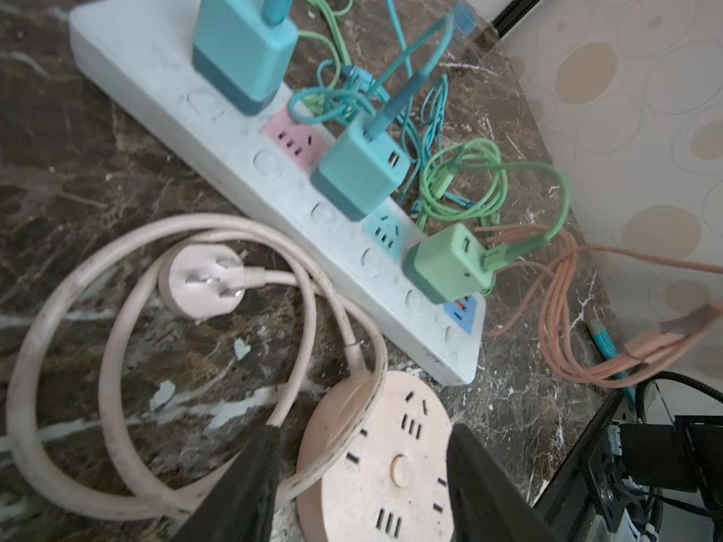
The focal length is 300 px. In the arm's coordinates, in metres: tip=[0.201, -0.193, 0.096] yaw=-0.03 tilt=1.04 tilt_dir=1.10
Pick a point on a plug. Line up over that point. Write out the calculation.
Plug: pixel (361, 170)
Where the gripper would land: (261, 436)
Error right in the picture ≈ 0.015 m
Error up in the picture ≈ 0.124 m
Picture right, in the arm's axes = (cos(yaw), sin(yaw)) = (cos(-0.03), sin(-0.03)) = (1.000, -0.030)
Picture up, in the arm's axes = (-sin(yaw), cos(yaw)) = (0.030, 1.000)
Move = error right · picture right + error up · picture up = 0.015 · (1.000, -0.030) + 0.124 · (0.030, 1.000) = (0.019, 0.124) m
Goal = tip + move = (0.201, -0.193) + (0.019, 0.124) = (0.220, -0.069) m
Distance to move = √(0.019² + 0.124²) = 0.125 m
Lined up before moving (within 0.02 m)? 0.125 ≥ 0.02, so no
